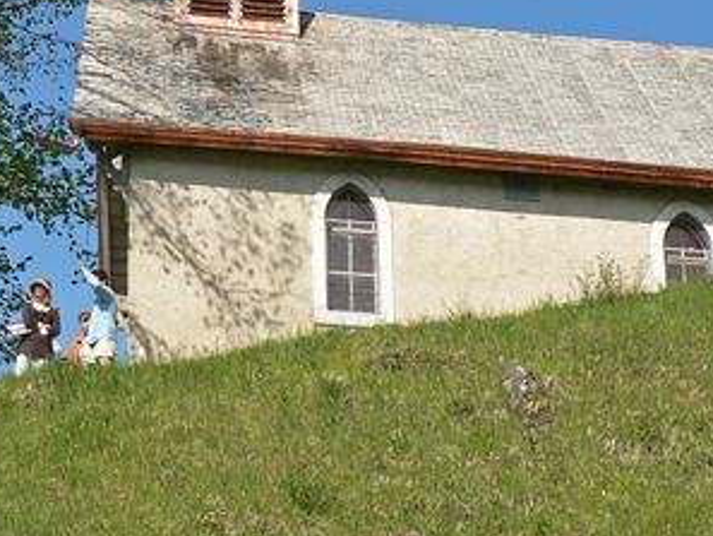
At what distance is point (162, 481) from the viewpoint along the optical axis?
19241 millimetres

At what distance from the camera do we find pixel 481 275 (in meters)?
28.9

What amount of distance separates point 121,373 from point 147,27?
1053cm

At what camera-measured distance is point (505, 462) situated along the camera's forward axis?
64.1 ft

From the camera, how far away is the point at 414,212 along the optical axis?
95.0 ft

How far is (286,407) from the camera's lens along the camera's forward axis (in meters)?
21.1

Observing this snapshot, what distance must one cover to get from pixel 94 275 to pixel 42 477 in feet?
18.1

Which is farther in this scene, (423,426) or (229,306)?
(229,306)

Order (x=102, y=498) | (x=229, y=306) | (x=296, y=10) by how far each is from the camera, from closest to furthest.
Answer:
(x=102, y=498) → (x=229, y=306) → (x=296, y=10)

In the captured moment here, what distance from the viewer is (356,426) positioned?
2044cm

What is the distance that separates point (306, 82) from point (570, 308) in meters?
7.70

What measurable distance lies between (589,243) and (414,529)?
479 inches

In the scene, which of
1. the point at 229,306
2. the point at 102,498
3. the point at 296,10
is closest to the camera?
the point at 102,498

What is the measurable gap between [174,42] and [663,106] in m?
8.27

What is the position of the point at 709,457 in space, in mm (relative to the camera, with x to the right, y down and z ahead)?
(3501, 1876, 19516)

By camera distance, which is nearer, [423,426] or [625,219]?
[423,426]

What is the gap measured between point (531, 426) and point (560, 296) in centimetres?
860

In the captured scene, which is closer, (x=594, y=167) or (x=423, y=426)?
(x=423, y=426)

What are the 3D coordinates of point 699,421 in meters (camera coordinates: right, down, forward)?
(3.54, 1.58, 20.27)

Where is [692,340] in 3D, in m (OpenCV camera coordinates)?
(3.90, 0.83, 22.72)

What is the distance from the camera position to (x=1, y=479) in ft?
64.7

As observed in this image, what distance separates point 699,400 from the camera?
20790 mm

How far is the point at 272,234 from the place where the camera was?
28233 mm
